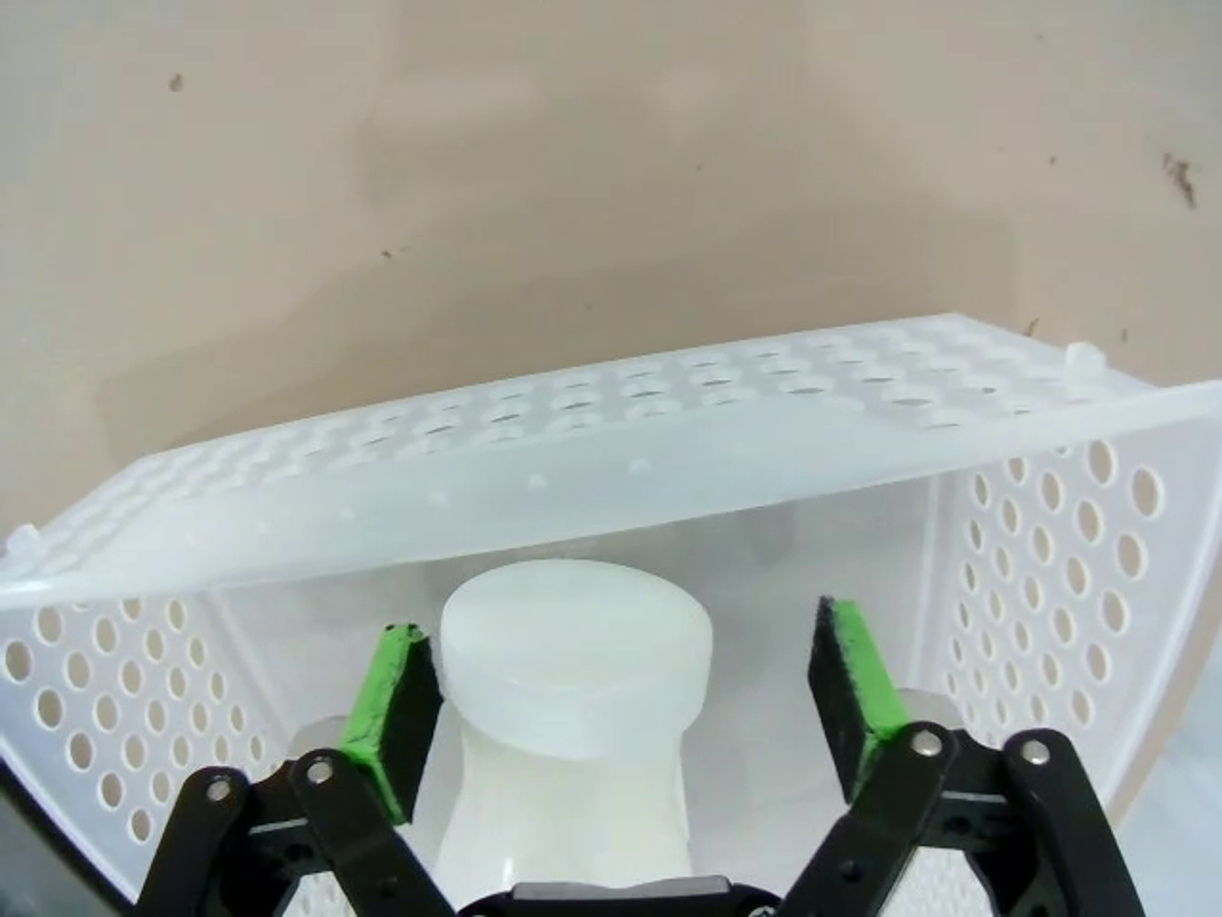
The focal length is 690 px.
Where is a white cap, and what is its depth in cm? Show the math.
Pixel: (569, 658)
Opposite edges: (442, 659), (709, 659)
Span in the image = 709 - 442 = 267 px
Physical span ≈ 4.8 cm
Distance = focal length × physical span / span in the image = 690 × 4.8 / 267 = 12.4 cm
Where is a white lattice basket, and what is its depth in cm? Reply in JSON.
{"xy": [1012, 501], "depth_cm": 13.1}
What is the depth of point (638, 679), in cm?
11.2
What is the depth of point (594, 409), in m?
0.112
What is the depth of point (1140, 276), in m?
0.135
